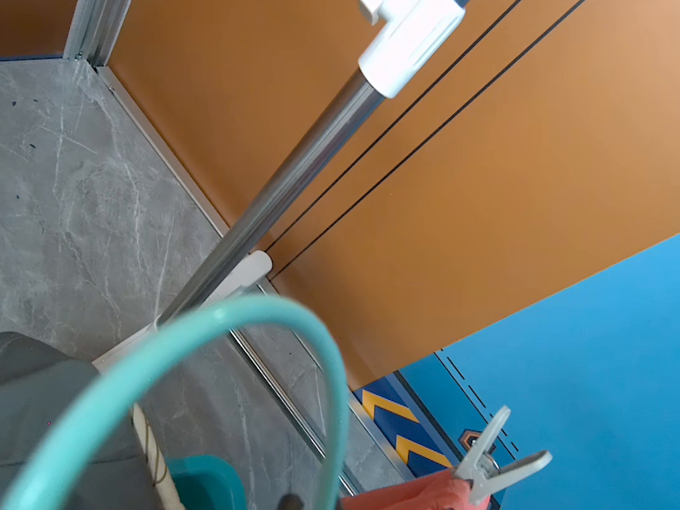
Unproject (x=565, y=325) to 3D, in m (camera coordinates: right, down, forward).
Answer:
(0.245, 0.074, 0.482)

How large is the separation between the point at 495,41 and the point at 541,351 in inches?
12.45

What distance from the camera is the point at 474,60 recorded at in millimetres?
422

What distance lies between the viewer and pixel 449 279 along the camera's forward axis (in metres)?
0.517

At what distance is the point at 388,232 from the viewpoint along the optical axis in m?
0.530

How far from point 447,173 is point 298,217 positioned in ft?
0.678

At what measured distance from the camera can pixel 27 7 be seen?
20.08 inches

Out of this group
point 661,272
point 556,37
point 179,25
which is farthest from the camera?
point 179,25

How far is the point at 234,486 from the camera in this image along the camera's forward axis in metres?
0.333

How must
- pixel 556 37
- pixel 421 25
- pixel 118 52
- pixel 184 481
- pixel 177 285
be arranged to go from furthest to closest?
1. pixel 118 52
2. pixel 177 285
3. pixel 556 37
4. pixel 184 481
5. pixel 421 25

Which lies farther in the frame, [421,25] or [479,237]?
[479,237]

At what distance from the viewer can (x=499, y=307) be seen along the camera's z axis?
1.652 ft

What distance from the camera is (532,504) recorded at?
0.590 metres

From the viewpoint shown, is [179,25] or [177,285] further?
[179,25]

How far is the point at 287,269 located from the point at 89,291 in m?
0.268

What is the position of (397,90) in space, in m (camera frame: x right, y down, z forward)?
(0.030, -0.082, 0.235)

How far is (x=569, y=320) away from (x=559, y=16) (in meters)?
0.281

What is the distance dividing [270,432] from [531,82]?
0.445m

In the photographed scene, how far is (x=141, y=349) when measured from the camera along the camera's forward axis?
0.048 metres

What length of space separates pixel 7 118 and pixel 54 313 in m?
0.230

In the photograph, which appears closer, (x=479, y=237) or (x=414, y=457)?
(x=479, y=237)

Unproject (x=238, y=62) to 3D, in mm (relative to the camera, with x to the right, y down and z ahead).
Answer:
(-129, -223, 533)

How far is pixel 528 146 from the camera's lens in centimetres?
43.0
